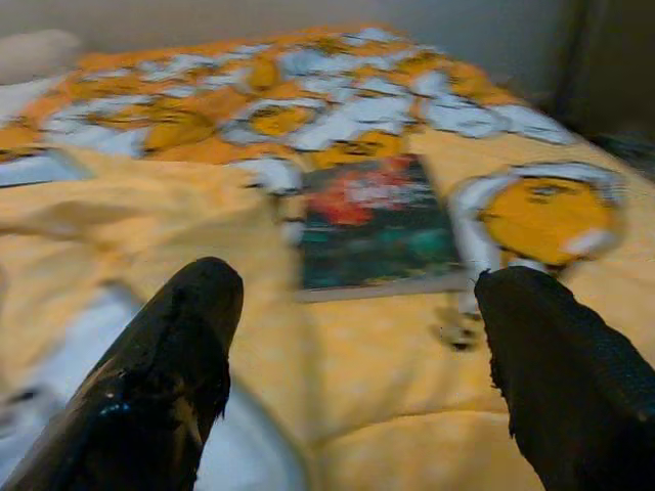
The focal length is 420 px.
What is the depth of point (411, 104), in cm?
62.3
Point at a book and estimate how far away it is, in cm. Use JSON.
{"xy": [379, 239], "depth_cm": 36.2}
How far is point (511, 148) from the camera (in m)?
0.476
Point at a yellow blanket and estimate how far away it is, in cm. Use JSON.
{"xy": [364, 378], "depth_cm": 27.1}
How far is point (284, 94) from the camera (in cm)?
76.1
